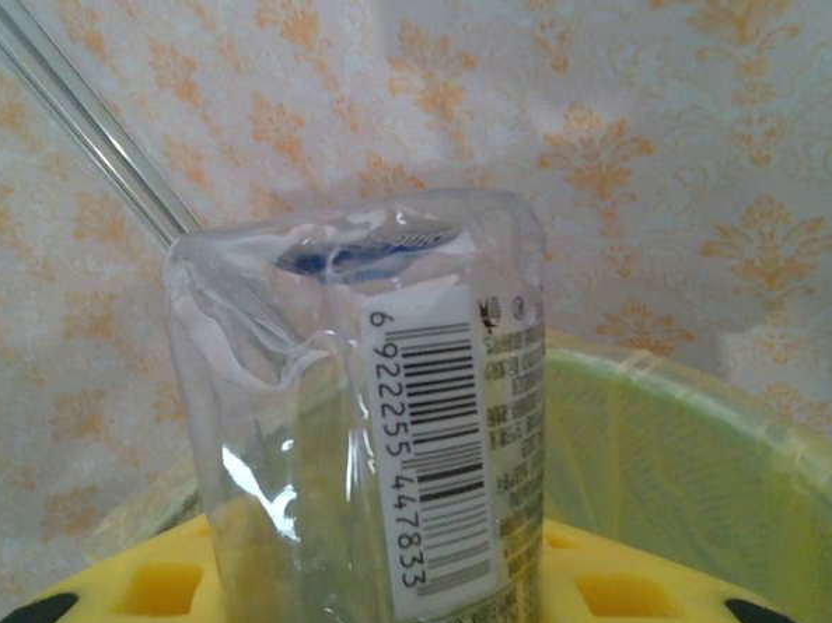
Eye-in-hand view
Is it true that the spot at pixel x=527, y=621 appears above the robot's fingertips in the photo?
No.
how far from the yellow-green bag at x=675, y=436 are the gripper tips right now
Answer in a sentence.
Measured from the fingertips, the yellow-green bag at x=675, y=436 is 11.0 cm away.
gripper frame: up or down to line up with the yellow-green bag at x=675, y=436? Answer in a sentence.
For pointing at the yellow-green bag at x=675, y=436, the required vertical shift in the tool frame is down.
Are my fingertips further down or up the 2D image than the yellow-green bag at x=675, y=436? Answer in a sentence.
In the 2D image, the fingertips appear further down.
